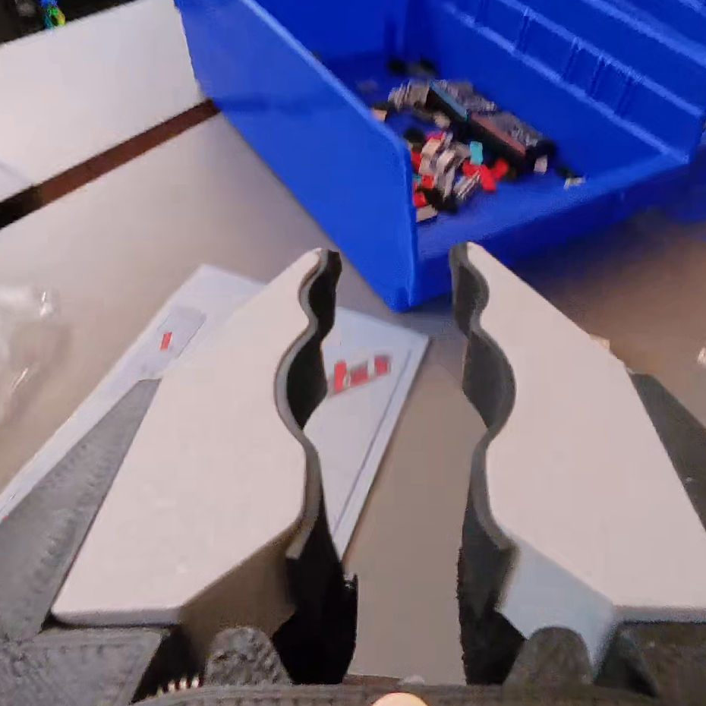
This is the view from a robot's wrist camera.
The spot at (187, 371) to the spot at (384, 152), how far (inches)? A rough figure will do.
7 inches
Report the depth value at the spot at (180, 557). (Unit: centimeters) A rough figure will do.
7 centimeters
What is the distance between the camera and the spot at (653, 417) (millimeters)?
85 millimeters
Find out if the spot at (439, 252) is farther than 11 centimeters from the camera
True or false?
true
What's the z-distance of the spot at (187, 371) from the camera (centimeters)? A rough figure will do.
10 centimeters
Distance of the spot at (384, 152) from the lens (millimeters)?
244 millimeters
